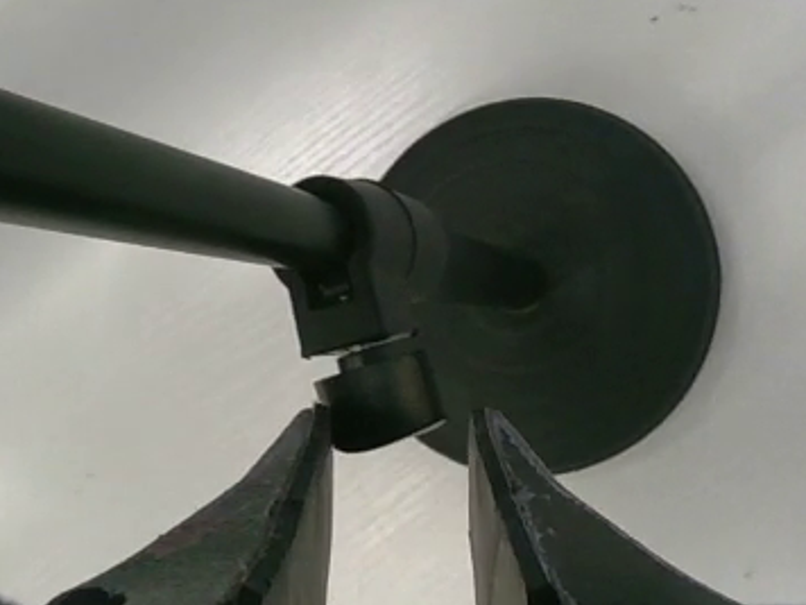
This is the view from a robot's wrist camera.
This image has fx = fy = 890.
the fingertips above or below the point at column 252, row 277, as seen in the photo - Below
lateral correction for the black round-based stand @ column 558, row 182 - Right
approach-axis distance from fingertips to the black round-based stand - 0.120 m
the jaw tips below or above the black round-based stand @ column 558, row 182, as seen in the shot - Below
